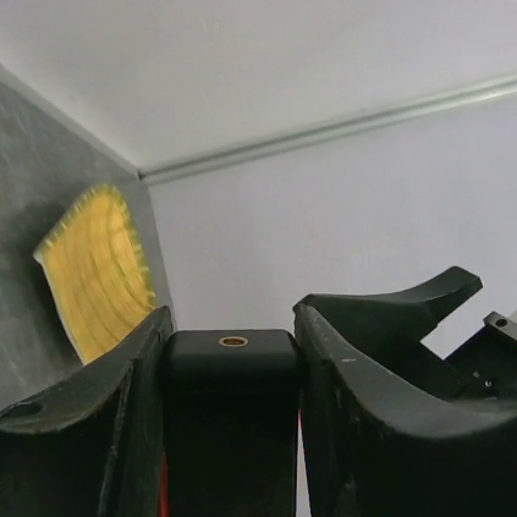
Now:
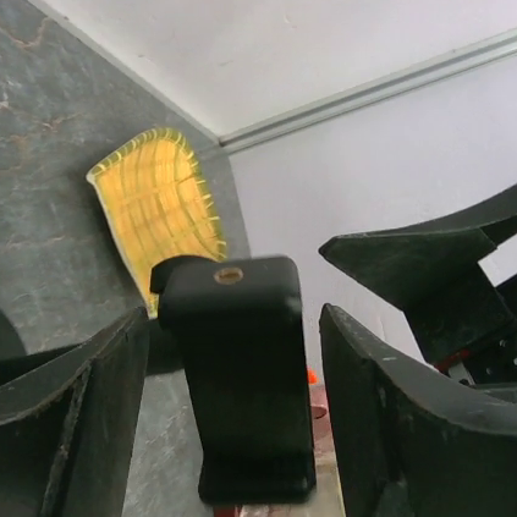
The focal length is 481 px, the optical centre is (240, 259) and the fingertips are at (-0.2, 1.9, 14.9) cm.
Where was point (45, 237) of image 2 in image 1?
out of view
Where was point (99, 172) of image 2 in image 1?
[46, 249]
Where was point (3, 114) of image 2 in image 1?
out of view
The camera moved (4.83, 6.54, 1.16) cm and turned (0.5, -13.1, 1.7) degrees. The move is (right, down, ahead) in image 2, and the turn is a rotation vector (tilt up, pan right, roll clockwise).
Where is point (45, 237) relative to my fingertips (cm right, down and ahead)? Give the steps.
Match in image 1: out of view, so can't triangulate
Estimated depth: about 33.3 cm
Right of the camera = (x - centre x) * depth / focal length = (45 - 240) * 33.3 / 481 = -13.5 cm
Down from the camera = (y - centre y) * depth / focal length = (237 - 259) * 33.3 / 481 = -1.5 cm
Offset = (right, down, depth) - fingertips = (-13.5, -1.5, 33.3) - (-0.2, 1.9, 14.9) = (-13.3, -3.4, 18.4) cm
Is that point where the fingertips would close? no
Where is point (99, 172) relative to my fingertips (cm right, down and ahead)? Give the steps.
Match in image 1: (46, 249)
Lens distortion: small
Without the rotation = (46, 249) rotated by (-0.5, 13.1, -1.7) degrees = (165, 258)
Disparity in y = 258 - 172 = 86 px
Pixels from centre = 258 - 259 = -1 px
Depth = (focal length * move down - pixels from centre * move ahead) / disparity = (481 * 6.54 - (-1) * 1.16) / 86 = (3145.74 - (-1.16)) / 86 = 3146.9 / 86 = 36.6 cm
Right of the camera = (x - centre x) * depth / focal length = (99 - 240) * 36.6 / 481 = -10.7 cm
Down from the camera = (y - centre y) * depth / focal length = (172 - 259) * 36.6 / 481 = -6.6 cm
Offset = (right, down, depth) - fingertips = (-10.7, -6.6, 36.6) - (-0.2, 1.9, 14.9) = (-10.5, -8.5, 21.7) cm
Is that point where the fingertips would close? no
